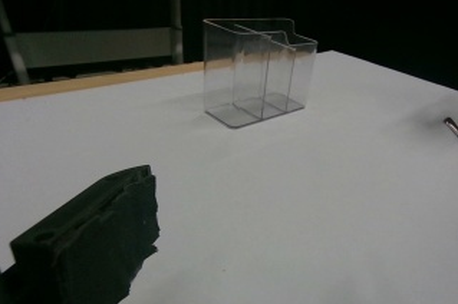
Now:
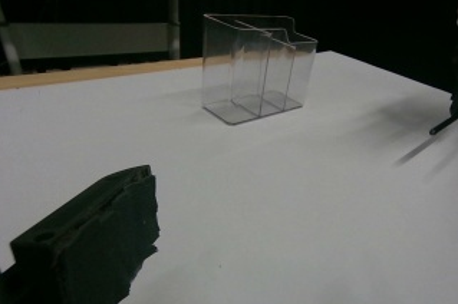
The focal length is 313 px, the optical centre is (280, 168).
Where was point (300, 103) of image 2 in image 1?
[302, 105]
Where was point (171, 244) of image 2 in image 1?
[174, 247]
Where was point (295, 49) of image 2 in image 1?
[295, 51]
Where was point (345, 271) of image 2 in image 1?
[349, 273]
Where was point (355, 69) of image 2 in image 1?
[357, 68]
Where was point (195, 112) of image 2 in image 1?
[198, 117]
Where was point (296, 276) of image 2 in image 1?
[300, 278]
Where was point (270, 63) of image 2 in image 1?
[271, 66]
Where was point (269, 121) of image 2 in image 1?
[271, 123]
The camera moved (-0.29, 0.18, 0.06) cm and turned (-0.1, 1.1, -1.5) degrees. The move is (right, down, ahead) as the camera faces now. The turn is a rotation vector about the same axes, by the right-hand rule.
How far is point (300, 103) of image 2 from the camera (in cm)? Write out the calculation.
Match in image 1: (302, 105)
Lens distortion: small
With the camera's turn undone = (302, 105) rotated by (0.1, -1.1, 1.5) degrees = (298, 105)
Parallax in x = 298 - 300 = -2 px, too small to triangulate
Depth: about 41.6 cm
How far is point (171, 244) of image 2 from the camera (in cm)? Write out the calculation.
Match in image 1: (174, 247)
Lens distortion: small
With the camera's turn undone = (174, 247) rotated by (0.1, -1.1, 1.5) degrees = (165, 244)
Parallax in x = 165 - 171 = -6 px, too small to triangulate
Depth: about 19.8 cm
